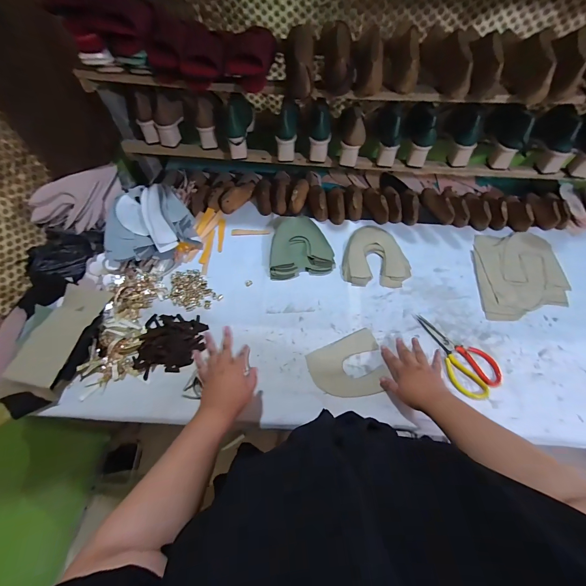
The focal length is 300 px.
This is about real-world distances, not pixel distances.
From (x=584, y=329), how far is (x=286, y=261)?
728mm

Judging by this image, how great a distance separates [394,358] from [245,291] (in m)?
0.397

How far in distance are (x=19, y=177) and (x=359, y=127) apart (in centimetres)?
88.2

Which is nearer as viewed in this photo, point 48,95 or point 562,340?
point 562,340

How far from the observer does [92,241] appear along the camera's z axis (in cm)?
84.4

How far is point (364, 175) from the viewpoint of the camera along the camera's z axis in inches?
45.46

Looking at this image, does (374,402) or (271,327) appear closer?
(374,402)

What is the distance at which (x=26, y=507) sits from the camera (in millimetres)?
986

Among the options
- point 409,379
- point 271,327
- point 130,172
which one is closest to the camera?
point 409,379

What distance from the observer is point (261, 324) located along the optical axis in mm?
727

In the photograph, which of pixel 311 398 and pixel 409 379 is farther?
pixel 311 398

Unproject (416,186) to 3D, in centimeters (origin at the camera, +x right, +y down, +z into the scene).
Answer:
(48.0, -41.4, 114.6)

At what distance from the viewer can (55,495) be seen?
108.8 centimetres

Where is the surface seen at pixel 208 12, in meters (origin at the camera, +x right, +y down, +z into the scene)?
(-0.247, -0.815, 0.858)

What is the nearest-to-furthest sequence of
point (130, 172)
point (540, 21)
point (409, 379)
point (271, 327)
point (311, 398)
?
1. point (409, 379)
2. point (311, 398)
3. point (271, 327)
4. point (540, 21)
5. point (130, 172)

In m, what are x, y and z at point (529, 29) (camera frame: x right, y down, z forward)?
(0.657, -0.731, 0.818)

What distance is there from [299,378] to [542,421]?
1.644 ft

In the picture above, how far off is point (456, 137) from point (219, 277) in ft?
2.466

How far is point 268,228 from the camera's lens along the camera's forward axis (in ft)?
2.862

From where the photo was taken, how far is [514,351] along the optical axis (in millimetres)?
680

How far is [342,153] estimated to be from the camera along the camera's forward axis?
0.800m

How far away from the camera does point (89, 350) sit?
681 mm

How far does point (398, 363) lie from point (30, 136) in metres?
1.142
